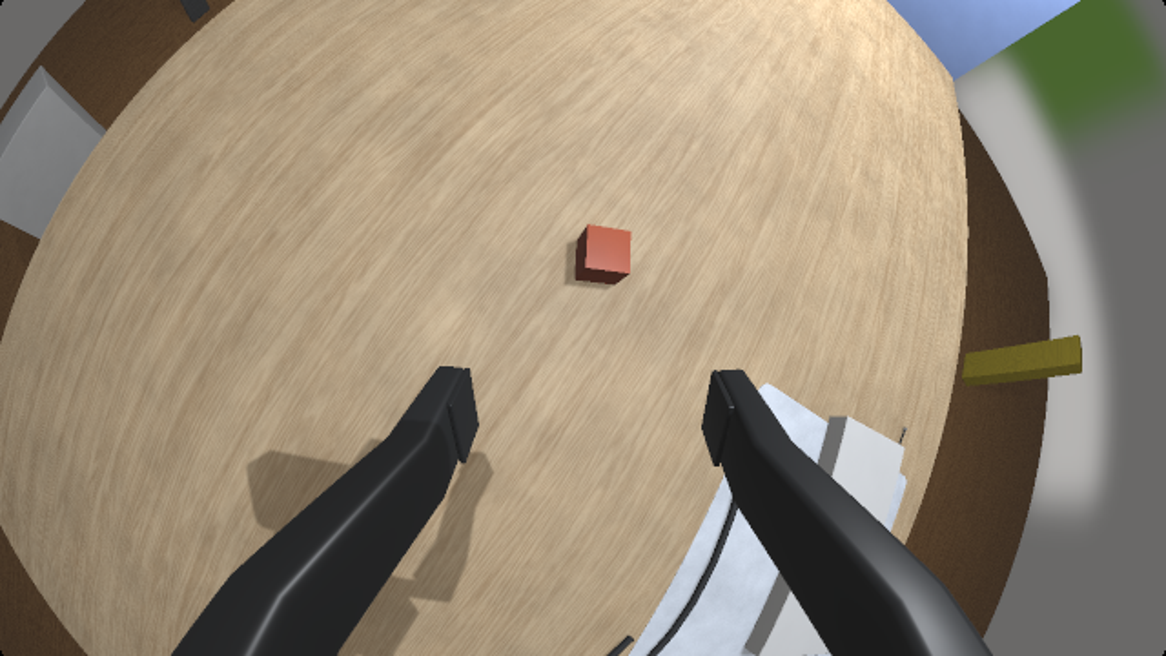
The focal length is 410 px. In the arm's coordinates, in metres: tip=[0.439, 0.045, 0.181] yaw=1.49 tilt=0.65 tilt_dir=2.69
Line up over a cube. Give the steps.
Cube: pixel (602, 256)
Going straight down, the gripper lands at: (516, 395)
Gap right in the picture ≈ 0.047 m
Gap up in the picture ≈ 0.087 m
Picture right, in the arm's axes = (cos(yaw), sin(yaw)) = (cos(1.49), sin(1.49)) = (0.081, 0.997)
Picture up, in the arm's axes = (-sin(yaw), cos(yaw)) = (-0.997, 0.081)
Move = gap right × picture right + gap up × picture up = 0.047 × (0.081, 0.997) + 0.087 × (-0.997, 0.081) = (-0.083, 0.054) m
Target = tip + move = (0.439, 0.045) + (-0.083, 0.054) = (0.356, 0.099) m
Distance to move = √((-0.083)² + 0.054²) = 0.099 m
Lined up to begin with (within 0.02 m)? 0.099 ≥ 0.02, so no
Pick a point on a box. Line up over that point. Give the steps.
Box: pixel (873, 487)
Going straight down, the gripper lands at: (516, 395)
Gap right in the picture ≈ 0.323 m
Gap up in the picture ≈ -0.093 m
Picture right, in the arm's axes = (cos(yaw), sin(yaw)) = (cos(1.49), sin(1.49)) = (0.081, 0.997)
Picture up, in the arm's axes = (-sin(yaw), cos(yaw)) = (-0.997, 0.081)
Move = gap right × picture right + gap up × picture up = 0.323 × (0.081, 0.997) + (-0.093) × (-0.997, 0.081) = (0.119, 0.314) m
Target = tip + move = (0.439, 0.045) + (0.119, 0.314) = (0.558, 0.359) m
Distance to move = √(0.119² + 0.314²) = 0.336 m
Lined up to begin with (within 0.02 m)? 0.336 ≥ 0.02, so no
